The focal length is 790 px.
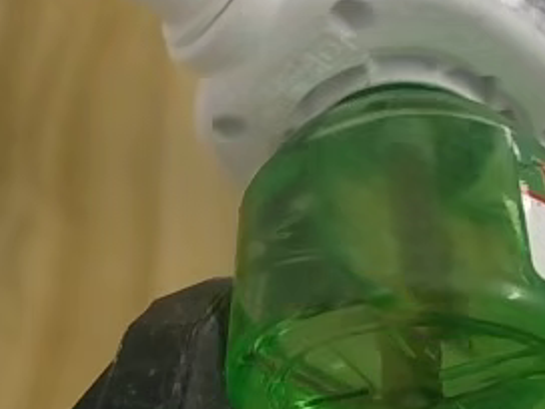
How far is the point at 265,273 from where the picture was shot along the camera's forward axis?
80mm

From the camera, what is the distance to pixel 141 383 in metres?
0.07

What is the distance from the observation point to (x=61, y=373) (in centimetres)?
34.7

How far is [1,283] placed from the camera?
367 millimetres

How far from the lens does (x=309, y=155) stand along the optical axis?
83mm

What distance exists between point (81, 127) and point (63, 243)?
8.6 cm

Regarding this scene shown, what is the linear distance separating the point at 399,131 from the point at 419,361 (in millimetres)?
24

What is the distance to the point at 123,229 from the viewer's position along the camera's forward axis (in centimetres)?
41.6

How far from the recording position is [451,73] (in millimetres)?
90

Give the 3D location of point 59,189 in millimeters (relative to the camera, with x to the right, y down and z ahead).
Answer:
(-109, -7, 418)

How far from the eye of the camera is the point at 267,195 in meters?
0.09

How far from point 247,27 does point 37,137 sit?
0.36 m

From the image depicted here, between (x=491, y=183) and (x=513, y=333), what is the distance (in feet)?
0.05

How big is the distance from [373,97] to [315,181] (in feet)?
0.04

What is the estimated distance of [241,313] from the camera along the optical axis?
8.1cm

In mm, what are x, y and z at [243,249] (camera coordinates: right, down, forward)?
(-3, 5, 86)

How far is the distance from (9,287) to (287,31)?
0.31 meters

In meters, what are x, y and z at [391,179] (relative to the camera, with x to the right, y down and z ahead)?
(0.012, -0.002, 0.079)
